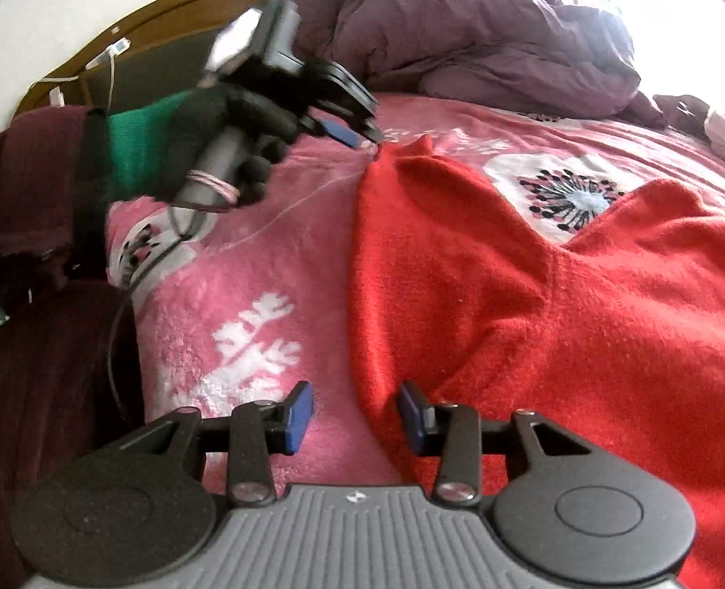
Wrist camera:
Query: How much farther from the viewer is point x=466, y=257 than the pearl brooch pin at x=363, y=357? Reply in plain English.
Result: I can't tell, because I don't see any pearl brooch pin.
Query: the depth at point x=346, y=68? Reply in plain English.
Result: Maybe 725 millimetres.
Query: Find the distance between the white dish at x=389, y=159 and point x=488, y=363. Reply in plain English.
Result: No white dish in view, so I can't say.
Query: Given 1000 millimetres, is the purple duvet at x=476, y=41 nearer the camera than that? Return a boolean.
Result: True
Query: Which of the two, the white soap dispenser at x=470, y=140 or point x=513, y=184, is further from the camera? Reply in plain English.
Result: There isn't a white soap dispenser in this view.
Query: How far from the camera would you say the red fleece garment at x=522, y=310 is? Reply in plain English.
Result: Roughly 159 millimetres.
